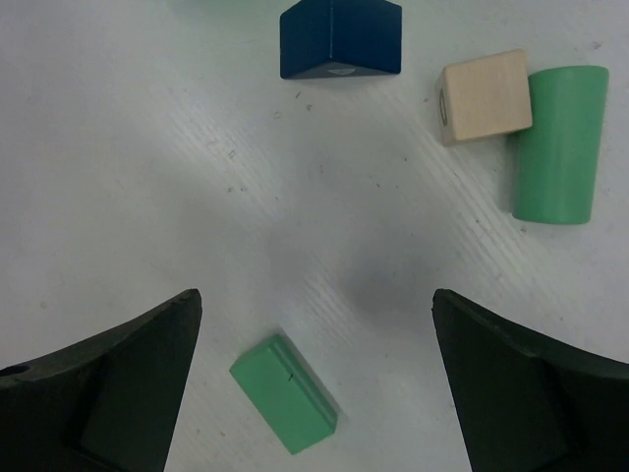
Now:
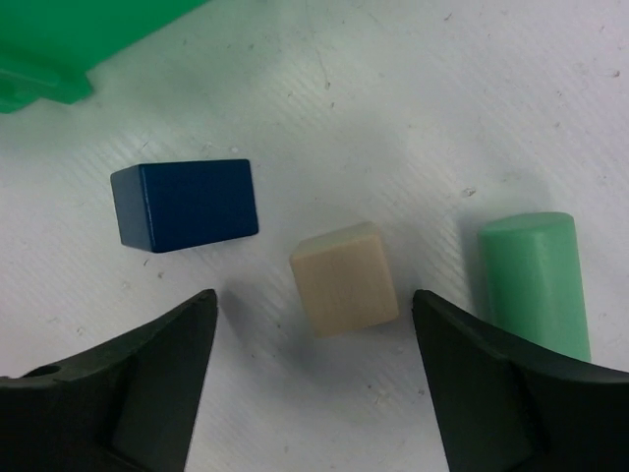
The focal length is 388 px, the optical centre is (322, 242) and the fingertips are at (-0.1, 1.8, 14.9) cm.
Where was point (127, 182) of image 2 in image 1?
[304, 6]
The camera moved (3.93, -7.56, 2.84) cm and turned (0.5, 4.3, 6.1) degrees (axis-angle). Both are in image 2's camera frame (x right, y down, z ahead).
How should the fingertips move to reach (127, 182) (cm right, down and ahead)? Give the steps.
In image 1: (304, 6)
Lens distortion: small
Without the rotation = (304, 6) rotated by (-0.5, -4.3, -6.1) degrees = (250, 13)
Disparity in y = 13 − 182 = -169 px
Pixels from centre = 13 − 242 = -229 px
Depth = (focal length × move down − pixels from centre × move ahead) / disparity = (388 × (-7.56) − (-229) × 2.84) / (-169) = (-2933.28 − (-650.36)) / (-169) = -2282.92 / (-169) = 13.5 cm
Right of the camera = (x − centre x) × depth / focal length = (127 − 322) × 13.5 / 388 = -6.8 cm
Down from the camera = (y − centre y) × depth / focal length = (182 − 242) × 13.5 / 388 = -2.1 cm
Offset = (right, down, depth) − fingertips = (-6.8, -2.1, 13.5) − (-0.1, 1.8, 14.9) = (-6.7, -3.9, -1.4) cm
Between the fingers? no
